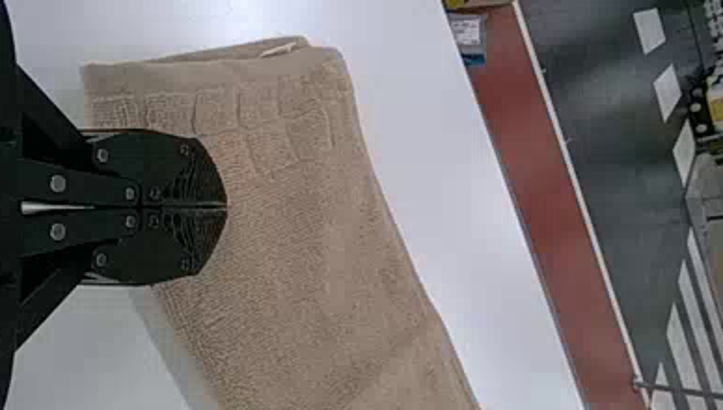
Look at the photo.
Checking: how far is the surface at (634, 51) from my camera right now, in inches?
191.5
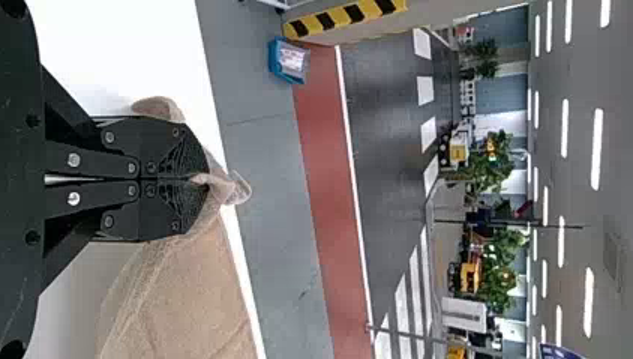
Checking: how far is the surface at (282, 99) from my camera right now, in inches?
83.2
